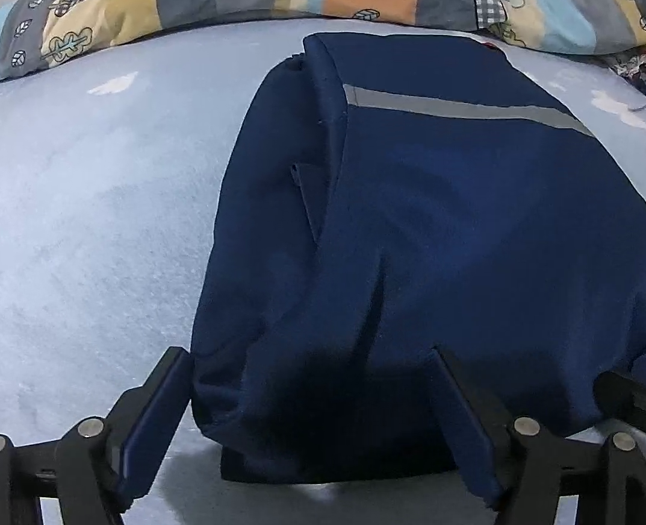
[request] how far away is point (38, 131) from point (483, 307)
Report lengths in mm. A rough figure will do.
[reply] 446 millimetres
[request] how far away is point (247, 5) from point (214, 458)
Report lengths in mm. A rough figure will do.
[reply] 653 millimetres
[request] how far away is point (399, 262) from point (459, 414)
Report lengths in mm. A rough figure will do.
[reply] 60 millimetres
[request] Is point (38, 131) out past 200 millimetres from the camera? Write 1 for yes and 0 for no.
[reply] 1
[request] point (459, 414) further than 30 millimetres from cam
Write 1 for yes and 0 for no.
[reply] 1
